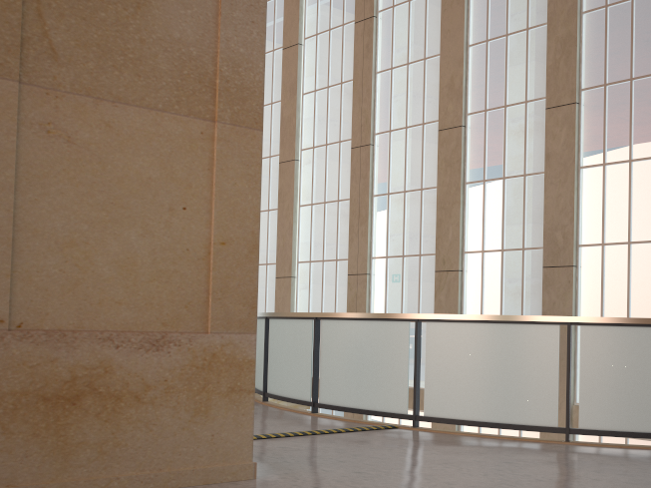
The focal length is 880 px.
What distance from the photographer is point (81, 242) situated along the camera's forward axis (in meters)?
7.86

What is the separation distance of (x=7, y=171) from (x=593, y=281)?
1366 cm

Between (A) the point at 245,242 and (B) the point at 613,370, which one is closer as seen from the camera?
(A) the point at 245,242

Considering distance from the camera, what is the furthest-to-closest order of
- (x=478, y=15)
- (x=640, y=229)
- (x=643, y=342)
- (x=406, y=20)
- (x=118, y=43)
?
(x=406, y=20) > (x=478, y=15) > (x=640, y=229) > (x=643, y=342) > (x=118, y=43)

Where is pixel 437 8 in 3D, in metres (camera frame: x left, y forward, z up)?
(-2.84, 22.57, 5.95)

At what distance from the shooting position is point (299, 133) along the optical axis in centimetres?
2669

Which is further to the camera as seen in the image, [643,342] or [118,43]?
[643,342]

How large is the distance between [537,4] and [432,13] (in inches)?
134

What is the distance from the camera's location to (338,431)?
12680 mm

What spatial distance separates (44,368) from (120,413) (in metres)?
0.82

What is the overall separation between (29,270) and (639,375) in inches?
322

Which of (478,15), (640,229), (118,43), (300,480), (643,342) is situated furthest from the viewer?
(478,15)

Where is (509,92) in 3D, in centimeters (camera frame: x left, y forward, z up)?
(-428, 2047, 351)

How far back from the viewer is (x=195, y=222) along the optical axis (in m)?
8.59

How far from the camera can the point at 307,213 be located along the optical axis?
2609cm

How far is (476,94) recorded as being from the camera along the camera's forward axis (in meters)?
21.3

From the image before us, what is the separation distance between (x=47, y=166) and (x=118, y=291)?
4.11 ft

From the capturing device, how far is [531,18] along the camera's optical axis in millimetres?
20164

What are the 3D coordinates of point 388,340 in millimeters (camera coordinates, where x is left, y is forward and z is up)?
(-997, 13896, -1534)

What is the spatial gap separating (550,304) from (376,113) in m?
7.91

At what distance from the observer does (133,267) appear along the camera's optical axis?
8146mm

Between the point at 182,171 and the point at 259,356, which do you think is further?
the point at 259,356

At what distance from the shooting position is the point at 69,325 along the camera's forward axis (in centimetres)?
773
